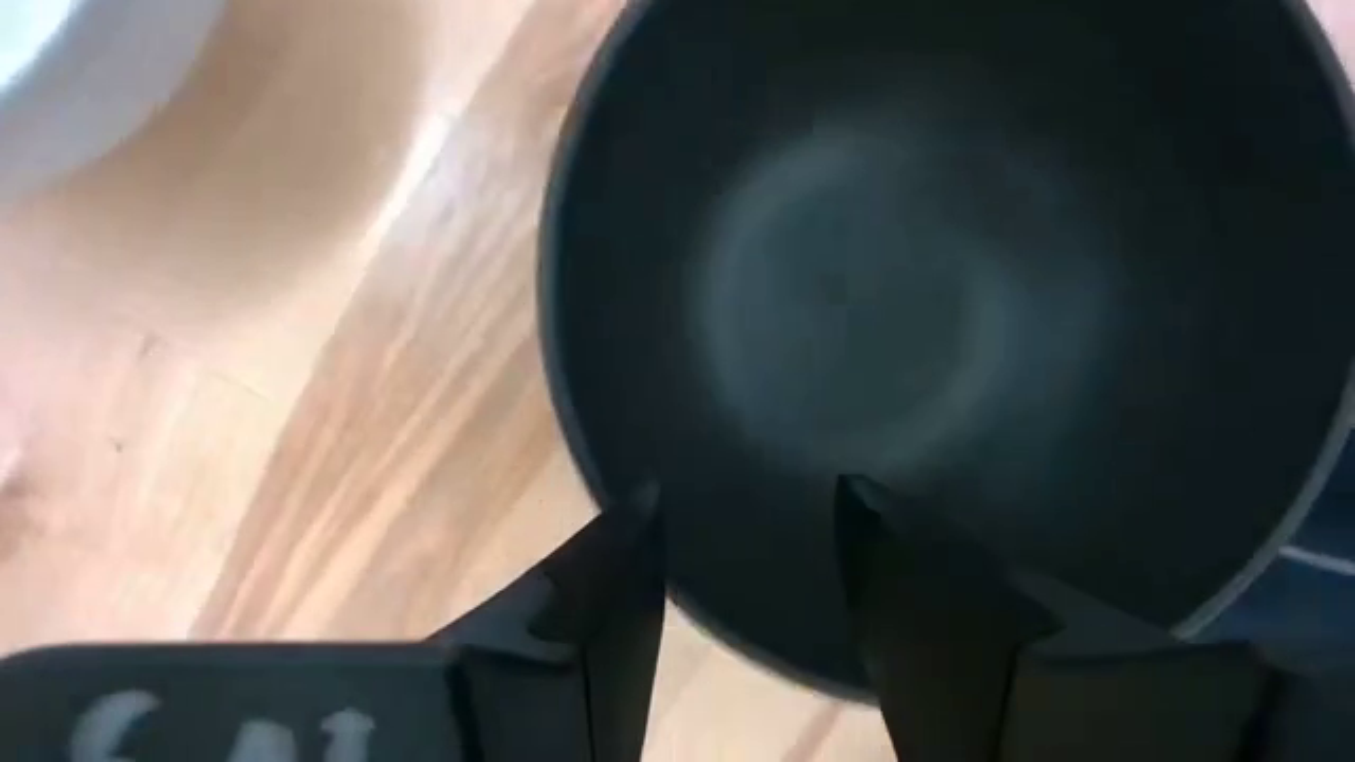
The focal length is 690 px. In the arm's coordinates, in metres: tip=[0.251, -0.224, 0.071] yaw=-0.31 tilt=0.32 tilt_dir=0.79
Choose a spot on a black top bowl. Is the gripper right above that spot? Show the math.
Black top bowl: pixel (947, 263)
Where the gripper would land: (693, 455)
Error right in the image ≈ 0.071 m
Error up in the image ≈ 0.047 m
Image right, in the arm's axes = (cos(yaw), sin(yaw)) = (cos(-0.31), sin(-0.31)) = (0.952, -0.305)
Image up, in the arm's axes = (-sin(yaw), cos(yaw)) = (0.305, 0.952)
Move = error right × image right + error up × image up = 0.071 × (0.952, -0.305) + 0.047 × (0.305, 0.952) = (0.082, 0.023) m
Goal = tip + move = (0.251, -0.224) + (0.082, 0.023) = (0.333, -0.201) m
Distance to move = √(0.082² + 0.023²) = 0.085 m
Lined up (within 0.02 m)? 0.085 ≥ 0.02, so no
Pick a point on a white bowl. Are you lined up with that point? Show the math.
White bowl: pixel (96, 53)
Where the gripper would land: (693, 455)
Error right in the image ≈ -0.105 m
Error up in the image ≈ 0.075 m
Image right, in the arm's axes = (cos(yaw), sin(yaw)) = (cos(-0.31), sin(-0.31)) = (0.952, -0.305)
Image up, in the arm's axes = (-sin(yaw), cos(yaw)) = (0.305, 0.952)
Move = error right × image right + error up × image up = -0.105 × (0.952, -0.305) + 0.075 × (0.305, 0.952) = (-0.077, 0.103) m
Goal = tip + move = (0.251, -0.224) + (-0.077, 0.103) = (0.174, -0.121) m
Distance to move = √((-0.077)² + 0.103²) = 0.129 m
Lined up (within 0.02 m)? 0.129 ≥ 0.02, so no
